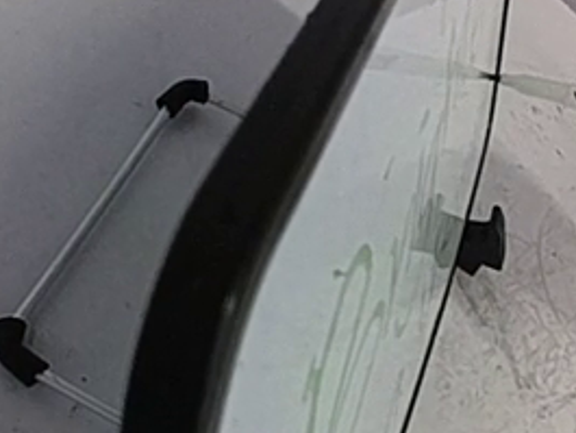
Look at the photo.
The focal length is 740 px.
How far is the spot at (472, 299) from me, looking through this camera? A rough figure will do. Depth: 34 centimeters.
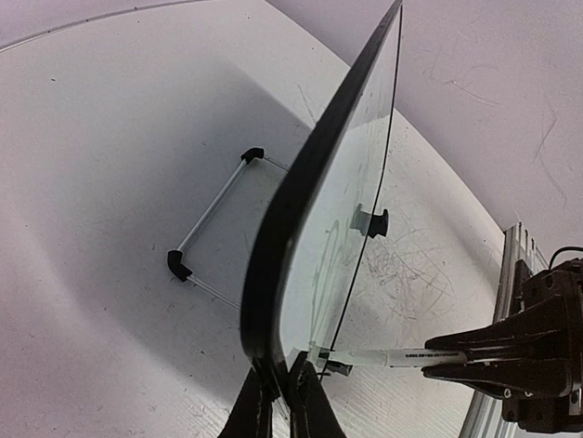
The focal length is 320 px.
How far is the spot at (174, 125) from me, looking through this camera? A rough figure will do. Depth: 30 centimeters.
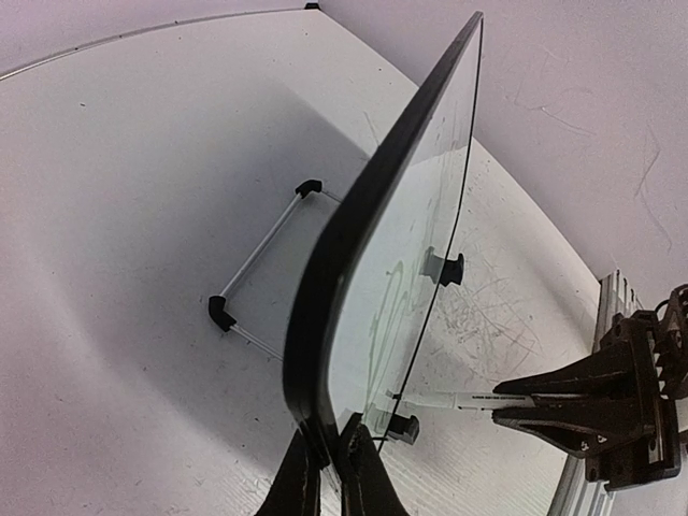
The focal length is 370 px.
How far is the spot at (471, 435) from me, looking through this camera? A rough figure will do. Depth: 28 centimeters.
